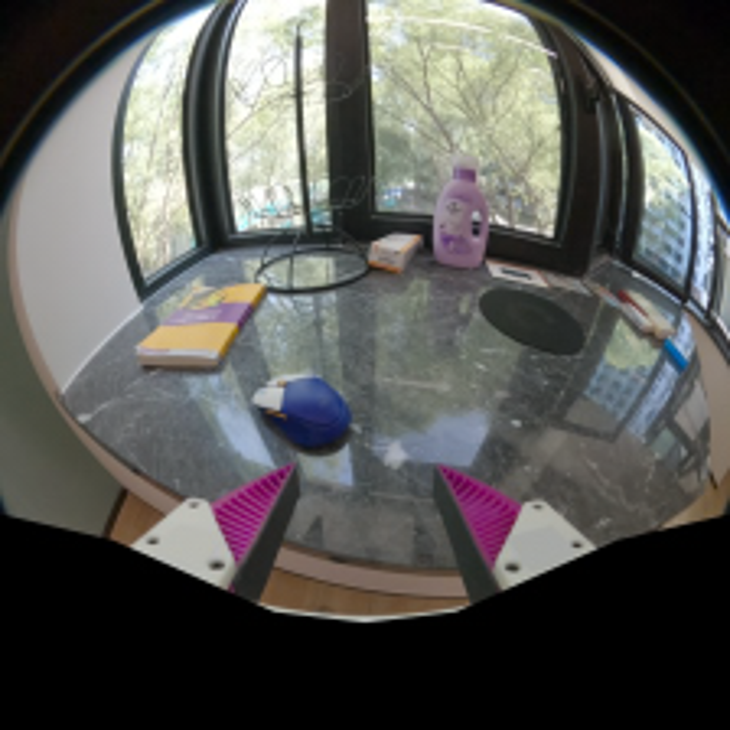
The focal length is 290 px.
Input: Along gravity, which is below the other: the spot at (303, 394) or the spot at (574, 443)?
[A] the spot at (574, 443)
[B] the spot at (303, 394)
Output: [A] the spot at (574, 443)
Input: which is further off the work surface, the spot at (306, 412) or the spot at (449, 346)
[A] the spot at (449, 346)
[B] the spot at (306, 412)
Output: [B] the spot at (306, 412)
